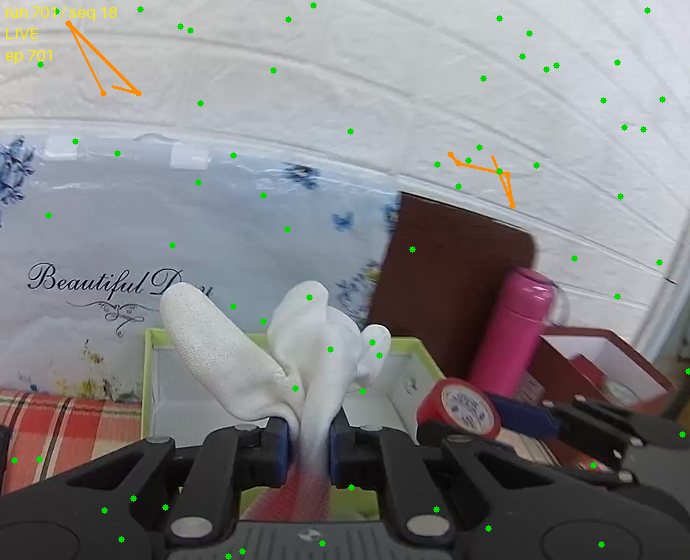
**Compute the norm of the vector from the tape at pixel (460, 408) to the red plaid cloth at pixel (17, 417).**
15.3 inches

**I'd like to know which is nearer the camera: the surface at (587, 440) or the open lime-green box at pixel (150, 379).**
the surface at (587, 440)

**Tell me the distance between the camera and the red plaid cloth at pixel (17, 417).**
10.8 inches

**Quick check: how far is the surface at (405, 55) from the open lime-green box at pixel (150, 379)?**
14.2 inches

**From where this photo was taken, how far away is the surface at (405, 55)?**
12.9 inches

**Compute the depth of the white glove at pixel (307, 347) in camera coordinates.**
5.8 inches

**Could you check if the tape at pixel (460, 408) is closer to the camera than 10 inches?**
yes

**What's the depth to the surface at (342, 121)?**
13.4 inches

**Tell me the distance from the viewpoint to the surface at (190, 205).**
12.0 inches

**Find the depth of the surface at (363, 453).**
3.8 inches

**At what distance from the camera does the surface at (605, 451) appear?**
6.7 inches

